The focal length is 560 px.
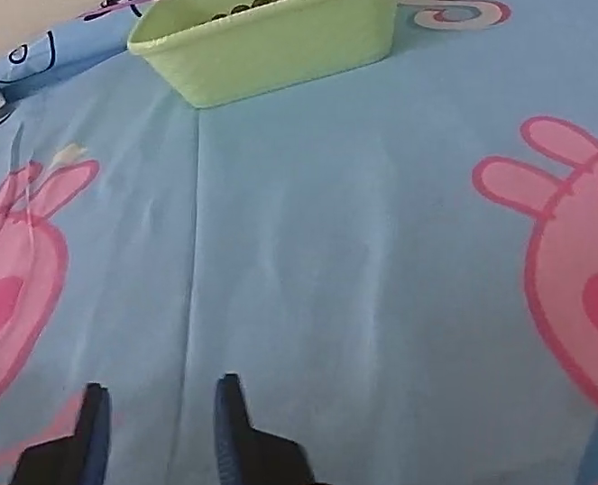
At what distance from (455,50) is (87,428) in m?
0.297

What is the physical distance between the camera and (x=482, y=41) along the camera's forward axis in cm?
31.3

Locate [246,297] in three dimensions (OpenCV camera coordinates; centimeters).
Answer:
(-1.8, 1.9, 19.6)

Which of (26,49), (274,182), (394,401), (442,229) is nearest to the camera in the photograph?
(394,401)

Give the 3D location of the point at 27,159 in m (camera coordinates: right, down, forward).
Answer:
(-0.189, -0.061, 0.354)

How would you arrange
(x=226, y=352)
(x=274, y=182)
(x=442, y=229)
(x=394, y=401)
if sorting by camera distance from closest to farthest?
(x=394, y=401), (x=226, y=352), (x=442, y=229), (x=274, y=182)

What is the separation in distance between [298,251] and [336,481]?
0.305ft

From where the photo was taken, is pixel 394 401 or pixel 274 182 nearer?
pixel 394 401

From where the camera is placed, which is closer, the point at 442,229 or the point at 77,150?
the point at 442,229

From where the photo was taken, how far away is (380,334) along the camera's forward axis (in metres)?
0.170

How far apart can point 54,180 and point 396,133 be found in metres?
0.201

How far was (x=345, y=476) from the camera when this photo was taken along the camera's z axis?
0.450ft

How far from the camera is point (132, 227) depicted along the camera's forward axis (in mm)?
248

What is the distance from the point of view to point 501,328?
0.161m

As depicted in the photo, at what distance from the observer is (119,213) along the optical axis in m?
0.262

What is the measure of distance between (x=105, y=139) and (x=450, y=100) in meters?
0.212

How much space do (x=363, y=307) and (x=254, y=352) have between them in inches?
1.51

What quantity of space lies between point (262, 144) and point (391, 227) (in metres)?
0.099

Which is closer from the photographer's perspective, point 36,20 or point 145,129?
point 145,129

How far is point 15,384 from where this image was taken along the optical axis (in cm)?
18.6

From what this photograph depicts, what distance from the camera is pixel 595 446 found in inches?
4.94

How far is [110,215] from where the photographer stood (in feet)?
0.861

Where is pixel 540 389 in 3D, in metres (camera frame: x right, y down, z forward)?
(0.070, 0.039, 0.142)
